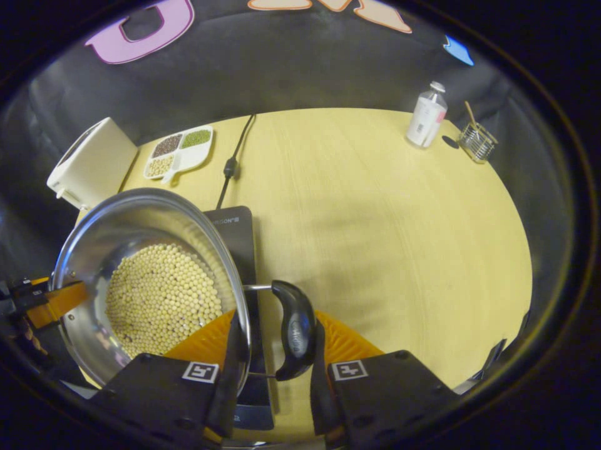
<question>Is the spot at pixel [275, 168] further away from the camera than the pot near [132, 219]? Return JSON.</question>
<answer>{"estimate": true}</answer>
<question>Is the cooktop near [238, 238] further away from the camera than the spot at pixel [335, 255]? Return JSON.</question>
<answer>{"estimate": false}</answer>
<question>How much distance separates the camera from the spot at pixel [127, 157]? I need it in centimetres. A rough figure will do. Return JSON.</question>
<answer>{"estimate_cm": 31}</answer>
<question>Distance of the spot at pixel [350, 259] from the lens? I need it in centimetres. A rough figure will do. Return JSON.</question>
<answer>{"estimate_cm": 25}</answer>
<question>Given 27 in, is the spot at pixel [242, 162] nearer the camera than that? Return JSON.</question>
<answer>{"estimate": true}</answer>
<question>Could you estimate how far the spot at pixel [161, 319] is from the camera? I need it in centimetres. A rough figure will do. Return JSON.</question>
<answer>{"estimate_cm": 15}</answer>
